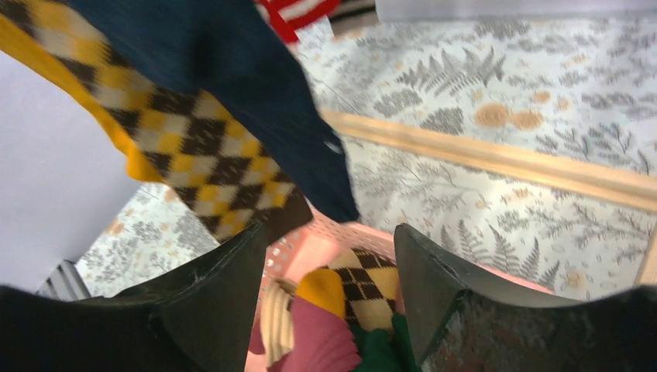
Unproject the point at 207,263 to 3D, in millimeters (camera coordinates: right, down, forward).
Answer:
(-36, 21, 95)

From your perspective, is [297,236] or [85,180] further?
[85,180]

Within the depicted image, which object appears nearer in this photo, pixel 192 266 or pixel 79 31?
pixel 192 266

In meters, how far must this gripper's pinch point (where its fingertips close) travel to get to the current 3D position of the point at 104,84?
0.128

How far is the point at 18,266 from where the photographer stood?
64.0 centimetres

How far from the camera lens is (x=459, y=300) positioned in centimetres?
7.3

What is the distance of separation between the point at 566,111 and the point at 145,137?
16.65 inches

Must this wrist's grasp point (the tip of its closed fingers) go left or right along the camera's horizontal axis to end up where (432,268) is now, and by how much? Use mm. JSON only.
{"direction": "right", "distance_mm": 29}

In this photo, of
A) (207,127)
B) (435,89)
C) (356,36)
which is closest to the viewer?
(207,127)

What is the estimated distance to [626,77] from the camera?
0.367 m

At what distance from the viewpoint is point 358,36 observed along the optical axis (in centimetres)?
64.7

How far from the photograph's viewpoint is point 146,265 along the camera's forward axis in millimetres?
562

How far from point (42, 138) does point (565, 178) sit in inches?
32.25

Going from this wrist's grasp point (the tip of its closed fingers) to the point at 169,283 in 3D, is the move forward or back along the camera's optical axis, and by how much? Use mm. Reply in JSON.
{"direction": "back", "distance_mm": 69}

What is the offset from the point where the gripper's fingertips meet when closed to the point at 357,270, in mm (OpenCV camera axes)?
(27, 62, 184)

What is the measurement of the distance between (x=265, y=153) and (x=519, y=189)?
27.4 centimetres

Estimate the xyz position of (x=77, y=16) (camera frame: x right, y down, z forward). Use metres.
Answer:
(-0.108, -0.074, 0.141)

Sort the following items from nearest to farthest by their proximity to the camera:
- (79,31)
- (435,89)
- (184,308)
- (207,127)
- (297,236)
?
(184,308)
(79,31)
(207,127)
(297,236)
(435,89)

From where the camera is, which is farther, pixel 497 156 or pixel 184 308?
pixel 497 156

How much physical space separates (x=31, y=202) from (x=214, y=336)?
761 mm

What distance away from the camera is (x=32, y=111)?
588 millimetres

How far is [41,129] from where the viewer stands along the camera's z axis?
0.604m

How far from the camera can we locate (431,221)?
37.9 centimetres

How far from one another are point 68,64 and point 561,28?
21.33 inches

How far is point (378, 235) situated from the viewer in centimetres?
30.3

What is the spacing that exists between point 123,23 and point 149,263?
0.539 metres

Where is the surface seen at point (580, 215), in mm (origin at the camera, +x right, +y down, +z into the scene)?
(237, 25, 316)
